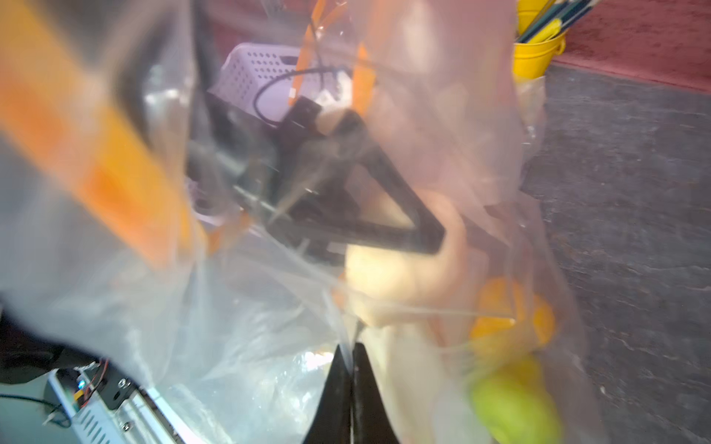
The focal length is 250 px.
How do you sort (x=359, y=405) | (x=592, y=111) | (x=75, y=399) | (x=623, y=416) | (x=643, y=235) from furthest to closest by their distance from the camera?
(x=592, y=111) > (x=75, y=399) > (x=643, y=235) > (x=623, y=416) > (x=359, y=405)

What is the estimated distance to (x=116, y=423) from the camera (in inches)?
13.03

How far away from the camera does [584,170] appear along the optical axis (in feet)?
1.172

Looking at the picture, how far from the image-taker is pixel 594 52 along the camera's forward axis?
0.422 metres

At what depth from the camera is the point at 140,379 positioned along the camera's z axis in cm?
35.2

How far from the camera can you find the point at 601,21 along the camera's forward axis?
389 millimetres

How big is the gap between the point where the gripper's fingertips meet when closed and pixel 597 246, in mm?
384

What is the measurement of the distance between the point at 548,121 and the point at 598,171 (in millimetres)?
101

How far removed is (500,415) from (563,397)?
0.094 metres

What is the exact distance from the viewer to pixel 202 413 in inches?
12.70

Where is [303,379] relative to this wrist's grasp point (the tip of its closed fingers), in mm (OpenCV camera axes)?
(-60, 136, 214)

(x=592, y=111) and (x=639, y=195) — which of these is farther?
(x=592, y=111)

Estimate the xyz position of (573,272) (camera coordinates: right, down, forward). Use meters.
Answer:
(0.277, 0.063, 0.310)

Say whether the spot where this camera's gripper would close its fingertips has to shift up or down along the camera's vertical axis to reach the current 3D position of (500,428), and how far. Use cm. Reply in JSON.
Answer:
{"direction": "down", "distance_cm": 13.0}

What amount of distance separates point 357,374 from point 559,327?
0.331 metres

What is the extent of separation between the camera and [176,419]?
0.325 meters

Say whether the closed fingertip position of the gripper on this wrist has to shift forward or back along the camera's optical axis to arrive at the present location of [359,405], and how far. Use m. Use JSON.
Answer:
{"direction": "back", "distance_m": 0.029}

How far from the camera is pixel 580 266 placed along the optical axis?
31.1 centimetres

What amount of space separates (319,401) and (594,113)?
0.544m

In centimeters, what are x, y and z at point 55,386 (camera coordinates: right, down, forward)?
(-40.5, 21.4, 34.0)

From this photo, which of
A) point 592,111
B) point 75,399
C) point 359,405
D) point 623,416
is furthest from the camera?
point 592,111

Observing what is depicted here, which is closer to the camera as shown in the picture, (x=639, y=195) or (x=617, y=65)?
(x=639, y=195)

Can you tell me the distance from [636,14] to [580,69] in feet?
0.257

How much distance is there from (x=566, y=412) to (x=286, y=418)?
31.0 centimetres

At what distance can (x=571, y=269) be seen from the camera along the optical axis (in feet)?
1.023

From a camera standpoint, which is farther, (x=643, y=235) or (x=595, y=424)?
(x=643, y=235)

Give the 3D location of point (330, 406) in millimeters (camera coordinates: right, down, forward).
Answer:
(-5, 46, 66)
